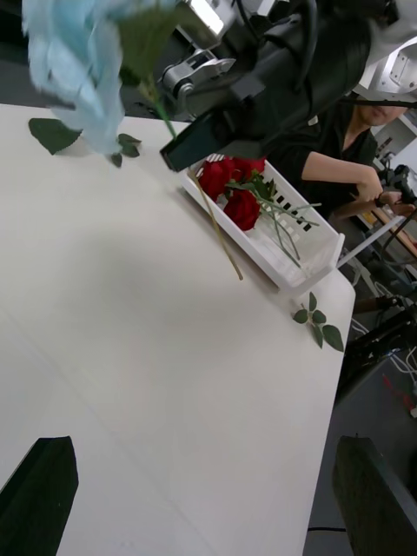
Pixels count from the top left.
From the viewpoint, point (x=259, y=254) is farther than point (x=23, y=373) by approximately 367 mm.
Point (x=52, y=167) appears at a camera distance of 513 mm.
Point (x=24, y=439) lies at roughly 277 mm from the camera.
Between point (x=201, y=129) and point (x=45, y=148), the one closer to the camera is point (x=201, y=129).
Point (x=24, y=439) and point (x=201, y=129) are 300 mm apart.
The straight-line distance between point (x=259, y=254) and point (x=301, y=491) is 402 mm.
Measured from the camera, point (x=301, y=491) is 421 mm away.
